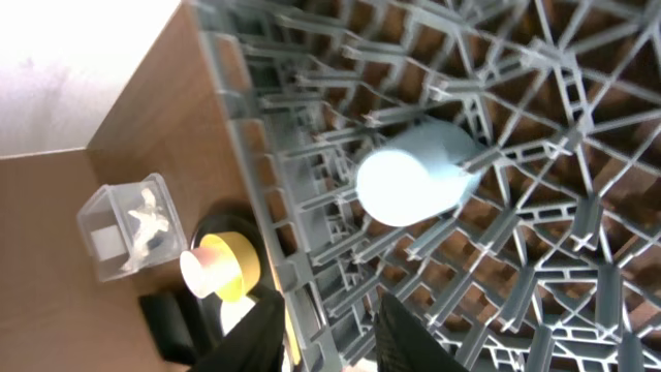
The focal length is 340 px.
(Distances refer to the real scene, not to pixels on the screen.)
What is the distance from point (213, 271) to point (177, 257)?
299mm

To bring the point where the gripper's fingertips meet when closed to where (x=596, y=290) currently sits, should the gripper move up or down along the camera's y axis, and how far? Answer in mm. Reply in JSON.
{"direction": "down", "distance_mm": 40}

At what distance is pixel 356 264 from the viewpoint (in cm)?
40.2

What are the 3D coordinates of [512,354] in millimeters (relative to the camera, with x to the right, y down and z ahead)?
(169, 155, 303)

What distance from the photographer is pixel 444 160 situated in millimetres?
235

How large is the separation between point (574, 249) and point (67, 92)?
0.877 metres

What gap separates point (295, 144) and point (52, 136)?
821 millimetres

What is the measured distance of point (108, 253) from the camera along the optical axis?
2.734 ft

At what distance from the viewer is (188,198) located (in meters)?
0.663

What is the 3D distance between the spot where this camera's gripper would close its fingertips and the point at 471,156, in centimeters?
21.3

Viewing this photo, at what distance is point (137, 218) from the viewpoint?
28.69 inches

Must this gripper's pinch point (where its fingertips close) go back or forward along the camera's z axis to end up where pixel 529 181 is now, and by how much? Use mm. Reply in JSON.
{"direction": "forward", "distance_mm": 172}

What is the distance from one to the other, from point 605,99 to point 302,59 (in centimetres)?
27.7

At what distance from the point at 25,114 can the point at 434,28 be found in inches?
33.47

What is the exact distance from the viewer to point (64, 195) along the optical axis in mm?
938

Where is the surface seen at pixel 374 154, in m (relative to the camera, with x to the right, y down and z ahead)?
(0.034, -0.022, 0.242)

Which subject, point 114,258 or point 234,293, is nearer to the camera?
point 234,293

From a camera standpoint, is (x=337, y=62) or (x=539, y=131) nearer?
(x=539, y=131)

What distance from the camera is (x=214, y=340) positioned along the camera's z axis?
70.9 cm

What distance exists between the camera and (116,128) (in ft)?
2.705

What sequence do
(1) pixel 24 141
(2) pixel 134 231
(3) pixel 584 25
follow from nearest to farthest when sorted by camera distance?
(3) pixel 584 25, (2) pixel 134 231, (1) pixel 24 141

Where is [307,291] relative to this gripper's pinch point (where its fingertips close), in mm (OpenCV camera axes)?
(-23, 89, 291)

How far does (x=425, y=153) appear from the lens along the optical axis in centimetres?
23.0

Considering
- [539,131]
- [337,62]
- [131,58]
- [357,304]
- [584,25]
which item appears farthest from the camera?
[131,58]

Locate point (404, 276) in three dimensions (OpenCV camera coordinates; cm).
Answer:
(8.5, 10.1, 36.9)

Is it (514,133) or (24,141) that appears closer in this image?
(514,133)

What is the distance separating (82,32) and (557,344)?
2.424ft
